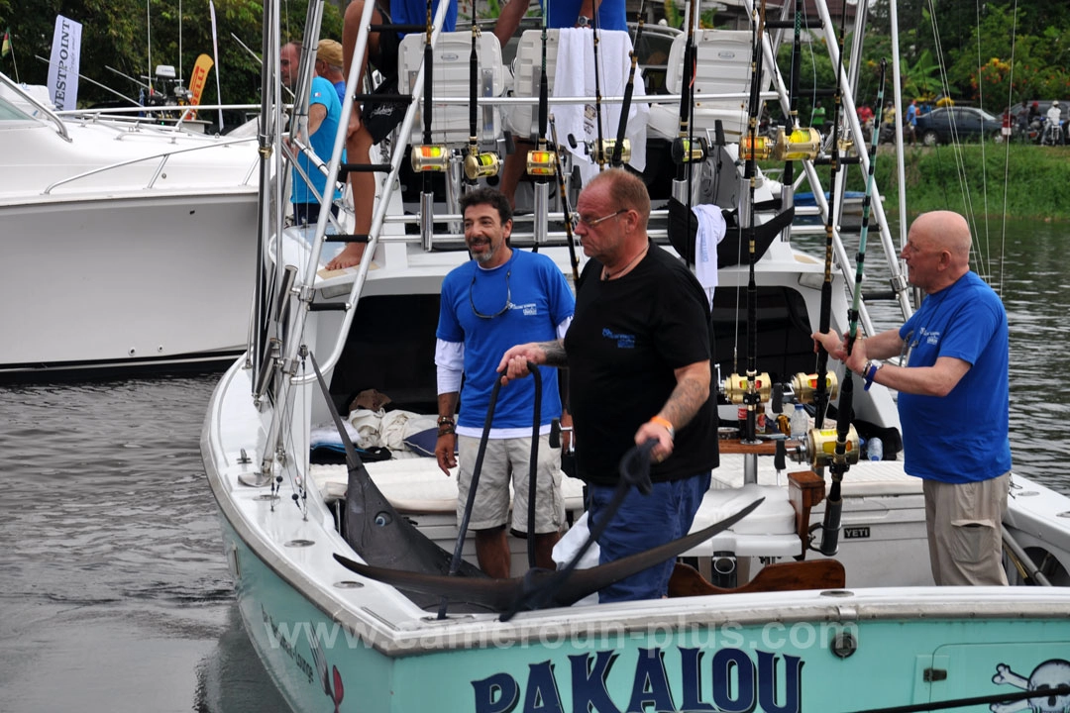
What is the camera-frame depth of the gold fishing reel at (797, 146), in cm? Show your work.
Opposite edges: (774, 144), (820, 144)
Actual span across the view ≈ 16.2 cm
Span in the image = 820 - 774 = 46 px
Focal length ≈ 2690 px
Depth = focal length · actual span / span in the image = 2690 · 16.2 / 46 = 947.3 cm
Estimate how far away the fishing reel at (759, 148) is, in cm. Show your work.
Opposite edges: (738, 147), (772, 147)
Actual span across the view ≈ 12.1 cm
Span in the image = 772 - 738 = 34 px
Depth = focal length · actual span / span in the image = 2690 · 12.1 / 34 = 957.3 cm
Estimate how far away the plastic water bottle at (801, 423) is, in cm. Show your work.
Opposite edges: (796, 404), (796, 438)
Actual span across the view ≈ 13.0 cm
Span in the image = 438 - 404 = 34 px
Depth = focal length · actual span / span in the image = 2690 · 13.0 / 34 = 1028.5 cm
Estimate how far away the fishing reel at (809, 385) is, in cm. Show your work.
Opposite edges: (791, 386), (838, 386)
Actual span across the view ≈ 14.8 cm
Span in the image = 838 - 791 = 47 px
Depth = focal length · actual span / span in the image = 2690 · 14.8 / 47 = 847.1 cm
